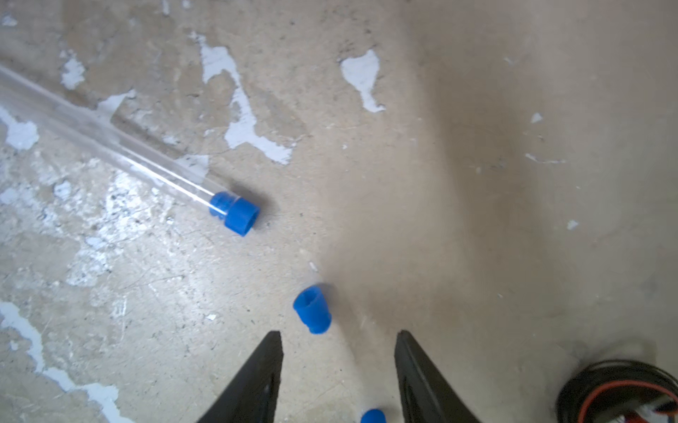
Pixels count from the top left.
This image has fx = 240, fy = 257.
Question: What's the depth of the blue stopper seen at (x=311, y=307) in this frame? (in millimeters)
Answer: 124 mm

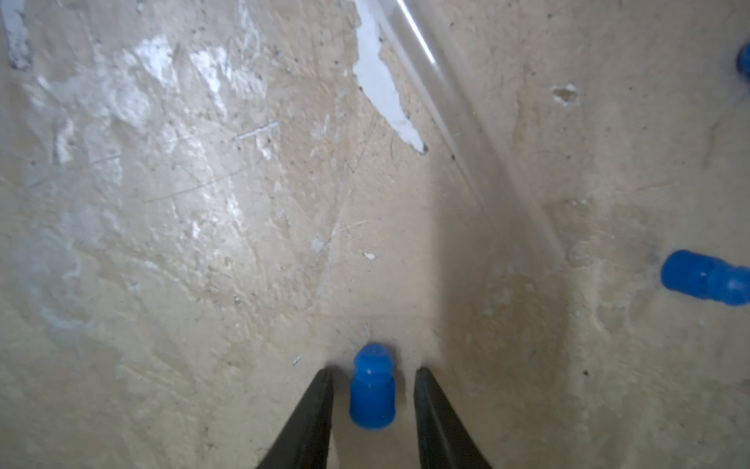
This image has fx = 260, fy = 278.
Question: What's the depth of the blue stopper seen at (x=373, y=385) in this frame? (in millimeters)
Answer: 85 mm

